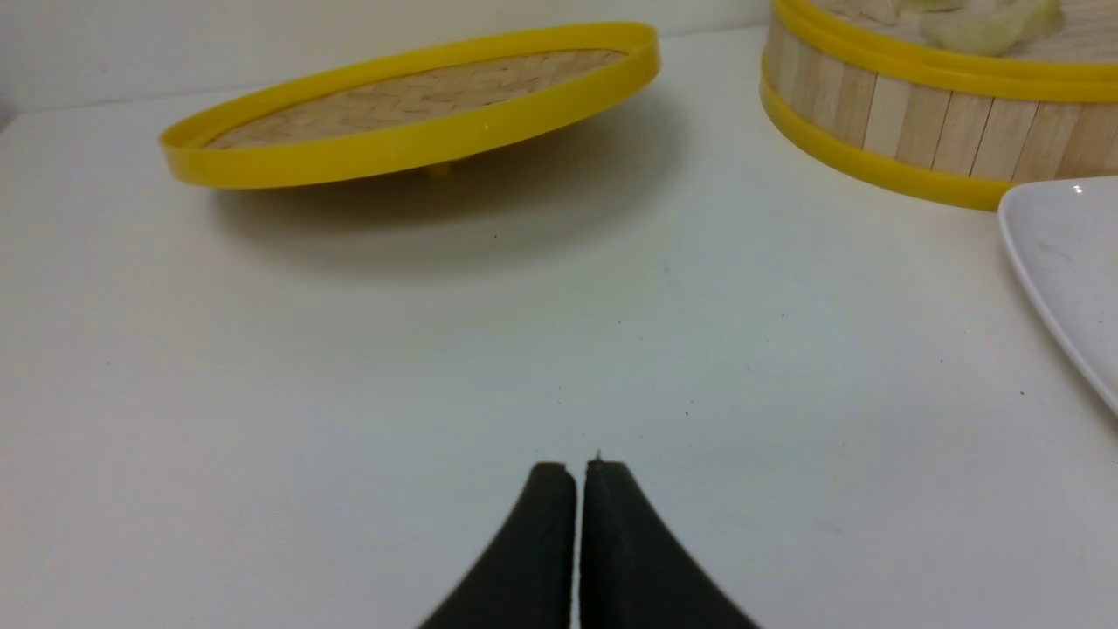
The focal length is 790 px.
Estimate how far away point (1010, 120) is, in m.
0.359
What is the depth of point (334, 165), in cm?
31.2
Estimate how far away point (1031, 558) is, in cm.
25.3
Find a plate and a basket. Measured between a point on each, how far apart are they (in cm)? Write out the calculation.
Plate: at (300, 147), depth ≈ 31.1 cm
Basket: at (945, 125), depth ≈ 37.4 cm
Difference across the image ≈ 28.4 cm
Depth difference = 37.4 − 31.1 = 6.3 cm
Total distance = √(difference across the image² + depth difference²) = √(28.4² + 6.3²) = 29.1 cm
